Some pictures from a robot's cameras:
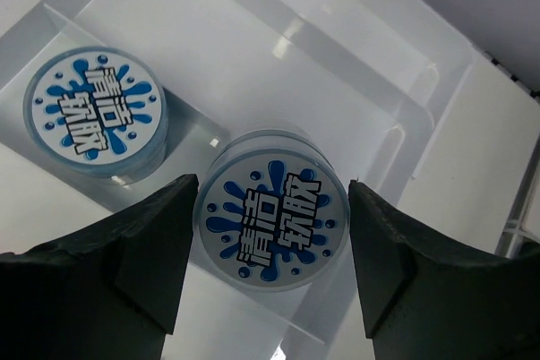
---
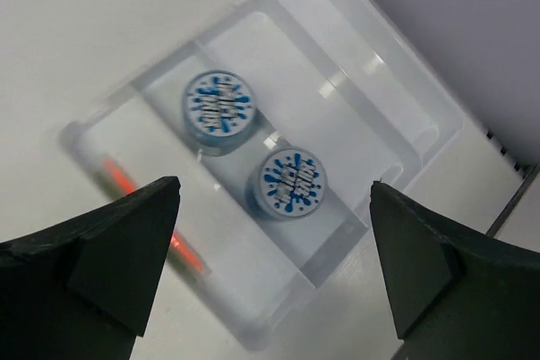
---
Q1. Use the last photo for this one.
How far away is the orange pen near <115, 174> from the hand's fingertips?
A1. 24.1 centimeters

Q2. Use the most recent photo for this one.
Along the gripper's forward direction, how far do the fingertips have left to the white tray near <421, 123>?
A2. 22.0 centimeters

